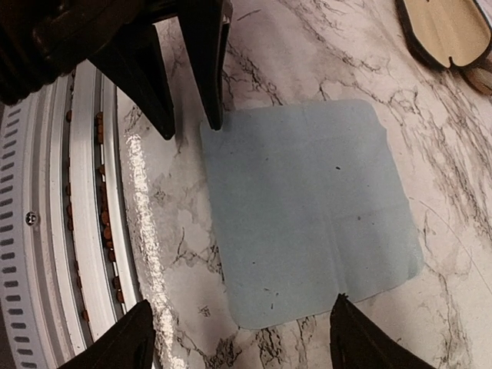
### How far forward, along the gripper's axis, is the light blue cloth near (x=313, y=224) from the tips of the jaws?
Around 6.9 centimeters forward.

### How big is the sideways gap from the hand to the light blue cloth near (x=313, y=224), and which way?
Maybe 4.4 centimeters to the right.

